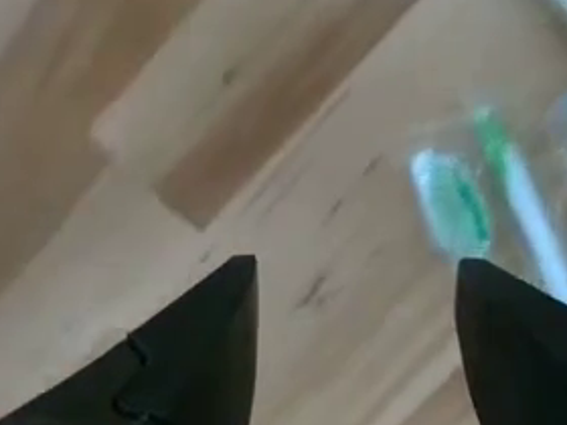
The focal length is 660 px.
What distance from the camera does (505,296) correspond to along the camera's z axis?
8.7 centimetres

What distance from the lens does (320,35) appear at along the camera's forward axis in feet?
0.649

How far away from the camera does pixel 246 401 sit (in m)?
0.097

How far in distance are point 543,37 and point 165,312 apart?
164mm

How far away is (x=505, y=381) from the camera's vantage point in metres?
0.082

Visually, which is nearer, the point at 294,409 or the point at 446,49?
the point at 446,49

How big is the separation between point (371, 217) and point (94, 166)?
89 mm

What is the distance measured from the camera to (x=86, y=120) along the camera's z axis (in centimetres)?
20.2

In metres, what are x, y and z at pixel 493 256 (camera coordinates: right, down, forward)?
(0.069, 0.014, 0.216)

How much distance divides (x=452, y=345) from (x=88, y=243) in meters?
0.125

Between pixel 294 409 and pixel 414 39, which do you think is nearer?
pixel 414 39

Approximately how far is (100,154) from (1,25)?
0.048 meters

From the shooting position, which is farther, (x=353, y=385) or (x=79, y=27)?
(x=353, y=385)

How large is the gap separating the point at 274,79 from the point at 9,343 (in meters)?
0.122

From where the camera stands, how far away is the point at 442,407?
9.02 inches

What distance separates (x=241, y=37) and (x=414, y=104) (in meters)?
0.057

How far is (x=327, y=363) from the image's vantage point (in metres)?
0.224

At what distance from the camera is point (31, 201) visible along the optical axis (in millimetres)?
208

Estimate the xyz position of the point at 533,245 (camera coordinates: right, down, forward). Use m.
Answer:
(0.082, 0.011, 0.213)

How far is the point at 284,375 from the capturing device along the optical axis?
224 mm

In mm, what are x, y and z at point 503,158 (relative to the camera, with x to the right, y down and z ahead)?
(70, -17, 207)
